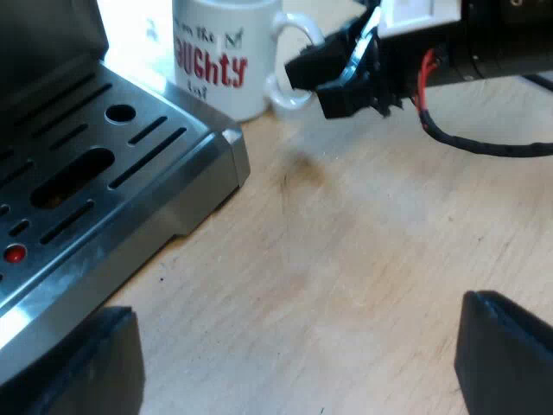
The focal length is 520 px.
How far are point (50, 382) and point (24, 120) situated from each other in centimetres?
28.3

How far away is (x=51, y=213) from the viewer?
284mm

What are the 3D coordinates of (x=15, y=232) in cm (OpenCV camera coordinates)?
(-14.1, 0.6, 27.8)

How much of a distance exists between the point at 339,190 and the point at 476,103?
0.18m

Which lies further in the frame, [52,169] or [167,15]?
[167,15]

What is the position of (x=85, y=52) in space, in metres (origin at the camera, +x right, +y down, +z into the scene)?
(-0.136, -0.116, 0.364)

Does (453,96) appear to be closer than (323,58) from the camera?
No

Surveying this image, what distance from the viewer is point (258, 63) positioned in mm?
394

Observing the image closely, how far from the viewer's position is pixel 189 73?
0.39 metres

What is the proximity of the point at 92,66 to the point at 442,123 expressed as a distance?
29.3 centimetres

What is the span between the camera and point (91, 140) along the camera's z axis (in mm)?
320

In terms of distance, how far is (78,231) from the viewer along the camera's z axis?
28.0 cm

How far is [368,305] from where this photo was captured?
344 mm

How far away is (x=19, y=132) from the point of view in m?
0.32

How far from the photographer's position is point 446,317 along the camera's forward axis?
0.35 metres

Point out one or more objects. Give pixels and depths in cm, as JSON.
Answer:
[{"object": "espresso machine", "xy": [47, 39], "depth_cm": 33.1}, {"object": "table", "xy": [371, 251], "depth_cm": 37.2}]

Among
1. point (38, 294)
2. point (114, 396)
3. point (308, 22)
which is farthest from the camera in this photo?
point (308, 22)

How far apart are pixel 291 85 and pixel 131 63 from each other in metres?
0.12
